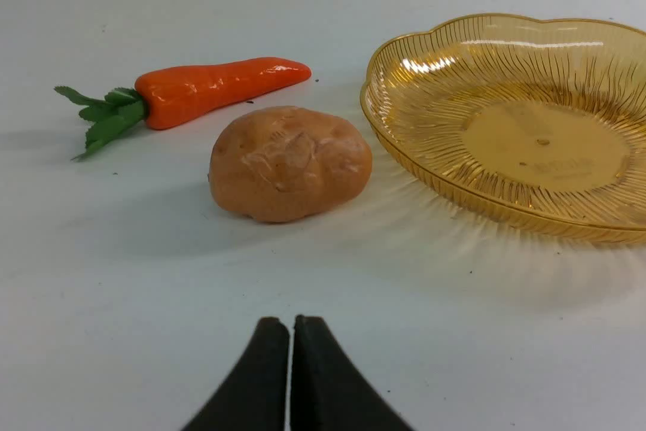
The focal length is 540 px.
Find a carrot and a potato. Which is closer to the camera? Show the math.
Carrot: at (218, 87), depth ≈ 40.5 cm
Potato: at (290, 163), depth ≈ 28.3 cm
Depths: 28.3 < 40.5
Answer: potato
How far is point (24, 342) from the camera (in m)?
0.266
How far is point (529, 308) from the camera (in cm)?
27.2
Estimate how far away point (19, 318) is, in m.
0.277
